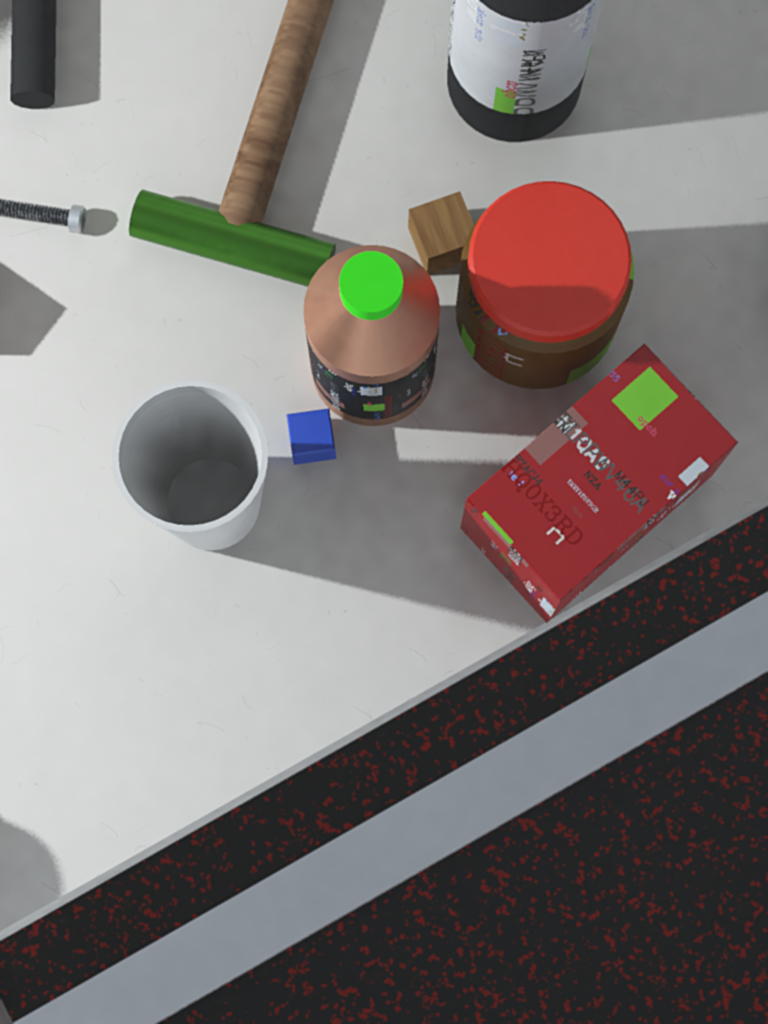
Checking: how far is the point at (684, 566) from my camera right now? I need it in inches. No need to be exact. Answer: 75
how far is the box at (595, 482) from the bottle at (372, 334) in real life
I need it in inches. No need to be exact. Answer: 5
Can you measure the point at (354, 1004) to the point at (705, 275)? I need it in inches. No need to be exact. Answer: 39
Depth estimate for the jar at (543, 284), please. I need it in inches. No need to be exact. Answer: 37
What distance separates the hammer at (252, 172) from the camera? I need it in inches. No need to be exact. Answer: 41
